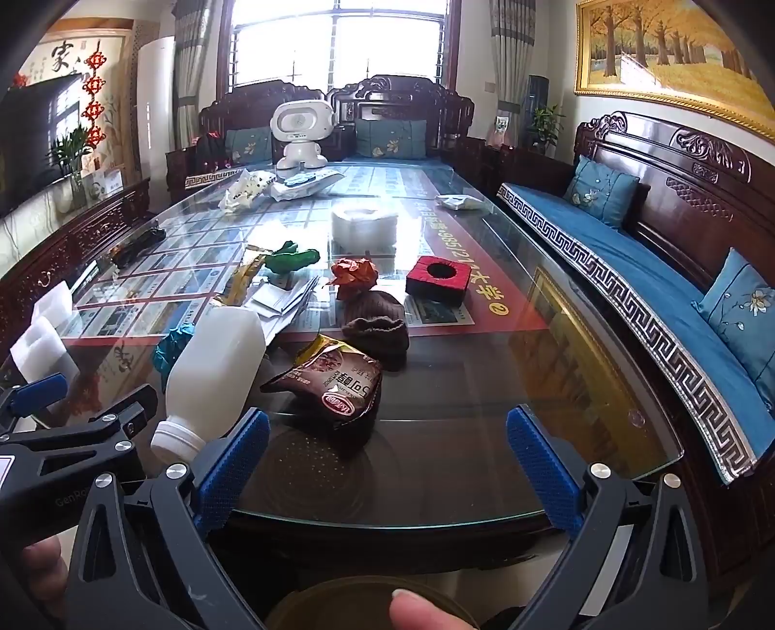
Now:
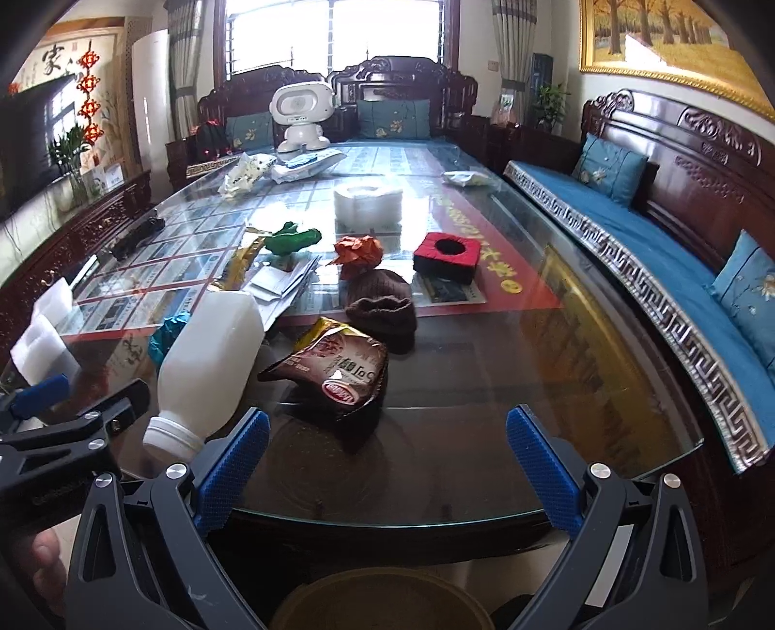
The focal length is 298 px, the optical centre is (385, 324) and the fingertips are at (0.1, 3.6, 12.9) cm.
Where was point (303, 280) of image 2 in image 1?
[303, 299]
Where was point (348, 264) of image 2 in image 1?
[345, 286]
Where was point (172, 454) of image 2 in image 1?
[177, 455]
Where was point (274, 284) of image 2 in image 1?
[275, 302]
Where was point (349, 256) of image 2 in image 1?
[347, 277]
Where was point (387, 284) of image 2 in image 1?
[382, 305]
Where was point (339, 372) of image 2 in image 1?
[336, 386]
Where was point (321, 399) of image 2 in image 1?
[320, 409]
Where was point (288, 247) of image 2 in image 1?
[288, 266]
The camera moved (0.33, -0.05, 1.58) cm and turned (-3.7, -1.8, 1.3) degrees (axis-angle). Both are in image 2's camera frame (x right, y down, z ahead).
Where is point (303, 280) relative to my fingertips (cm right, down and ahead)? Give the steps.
Same point in image 1: (303, 299)
Lens distortion: small
Corrected for the turn = (303, 299) rotated by (3.7, 1.8, -1.3) degrees = (312, 282)
Disparity in x = 312 − 303 = 9 px, too small to triangulate
Depth by eye ≈ 27.6 cm
Right of the camera ≈ -7.9 cm
Down from the camera ≈ -4.2 cm
From the fingertips = (right, down, depth) − fingertips = (-7.9, -4.2, 27.6) − (0.1, 3.6, 12.9) = (-8.0, -7.8, 14.7) cm
Between the fingers? no
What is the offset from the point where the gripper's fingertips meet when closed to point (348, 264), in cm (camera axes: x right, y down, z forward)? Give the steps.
Same point in image 1: (345, 286)
Lens distortion: small
Corrected for the turn = (345, 286) rotated by (3.7, 1.8, -1.3) degrees = (353, 267)
Disparity in x = 353 − 348 = 5 px, too small to triangulate
Depth by eye ≈ 28.9 cm
Right of the camera = (x − centre x) × depth ÷ focal length = (348 − 385) × 28.9 ÷ 298 = -3.6 cm
Down from the camera = (y − centre y) × depth ÷ focal length = (264 − 324) × 28.9 ÷ 298 = -5.8 cm
From the fingertips = (right, down, depth) − fingertips = (-3.6, -5.8, 28.9) − (0.1, 3.6, 12.9) = (-3.7, -9.4, 16.0) cm
Between the fingers? no
